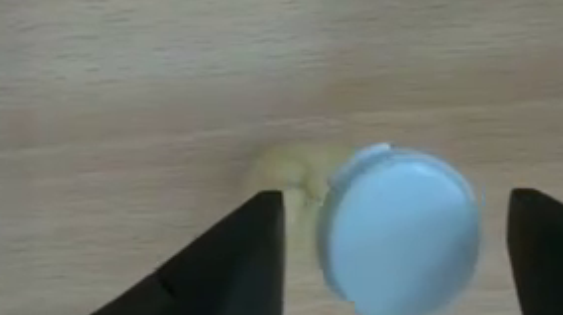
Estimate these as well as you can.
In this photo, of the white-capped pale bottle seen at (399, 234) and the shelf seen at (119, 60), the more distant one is the shelf.
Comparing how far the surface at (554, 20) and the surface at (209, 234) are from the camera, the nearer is the surface at (209, 234).
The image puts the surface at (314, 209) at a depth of 6.4 in.
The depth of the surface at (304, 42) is 6.2 in.
